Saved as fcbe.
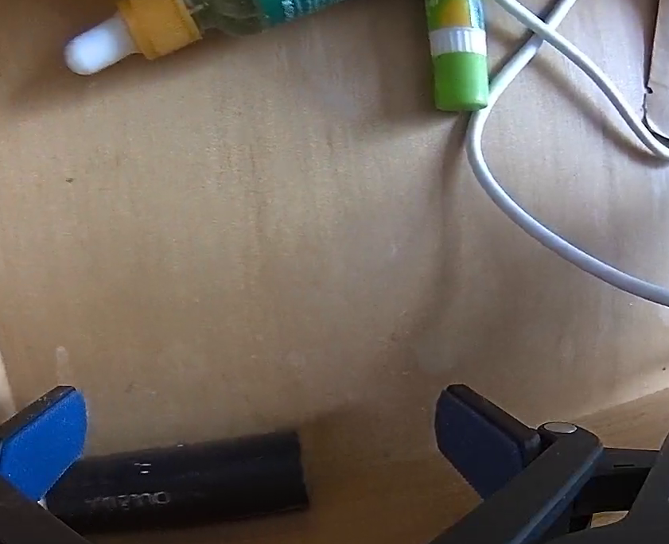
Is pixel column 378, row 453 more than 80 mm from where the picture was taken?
yes
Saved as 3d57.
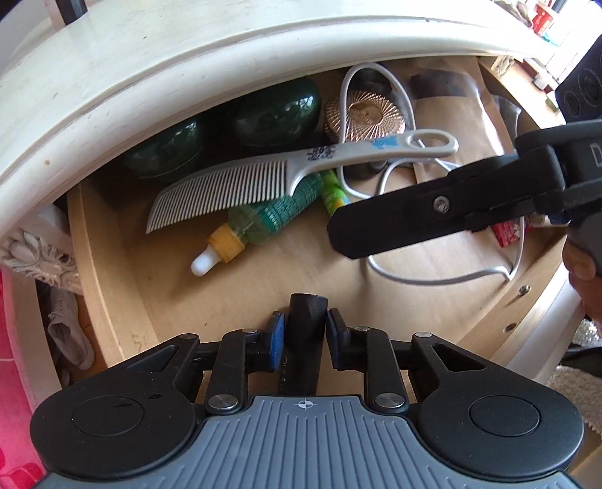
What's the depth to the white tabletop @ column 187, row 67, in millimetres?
69 mm or so.
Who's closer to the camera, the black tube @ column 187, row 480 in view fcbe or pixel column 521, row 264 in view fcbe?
It looks like the black tube @ column 187, row 480 in view fcbe is nearer.
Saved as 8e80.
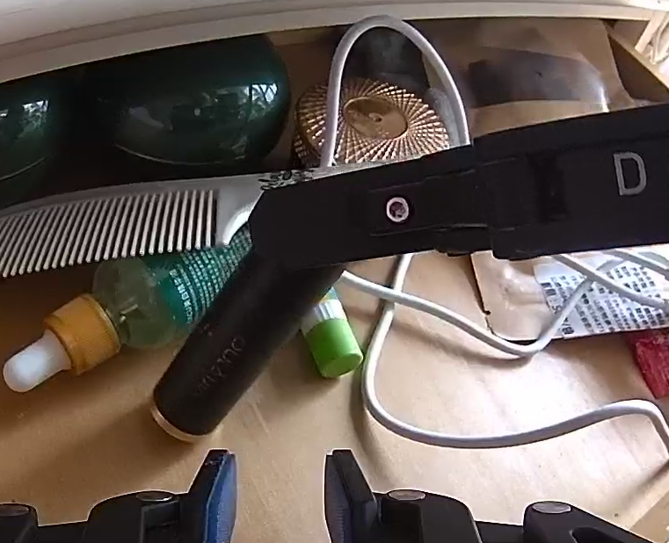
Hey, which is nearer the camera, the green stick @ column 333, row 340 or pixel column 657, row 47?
The green stick @ column 333, row 340 is closer.
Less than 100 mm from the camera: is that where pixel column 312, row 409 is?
no
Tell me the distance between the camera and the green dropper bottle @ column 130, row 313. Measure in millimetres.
The camera is 181 mm from the green dropper bottle @ column 130, row 313.
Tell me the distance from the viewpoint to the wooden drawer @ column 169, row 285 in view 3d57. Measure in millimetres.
It's 159 mm away.
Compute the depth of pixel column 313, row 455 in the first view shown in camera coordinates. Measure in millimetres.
The depth is 179 mm.
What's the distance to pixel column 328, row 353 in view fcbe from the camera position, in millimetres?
177 mm.
